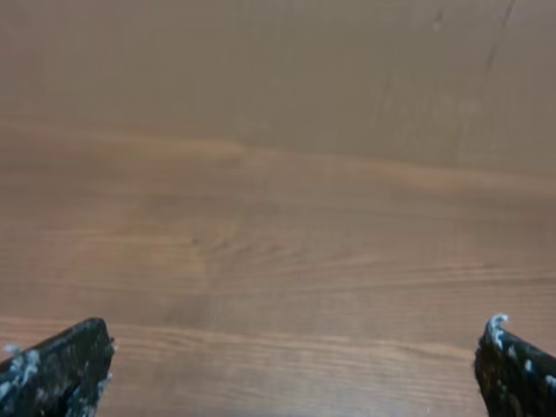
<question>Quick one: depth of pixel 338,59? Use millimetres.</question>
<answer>around 564 millimetres</answer>
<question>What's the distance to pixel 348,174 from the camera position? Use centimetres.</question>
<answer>around 59.2 centimetres</answer>
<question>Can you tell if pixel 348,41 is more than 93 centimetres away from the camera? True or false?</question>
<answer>false</answer>
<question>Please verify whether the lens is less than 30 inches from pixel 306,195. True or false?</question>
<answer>true</answer>
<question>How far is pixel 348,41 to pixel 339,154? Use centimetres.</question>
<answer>around 18.3 centimetres</answer>
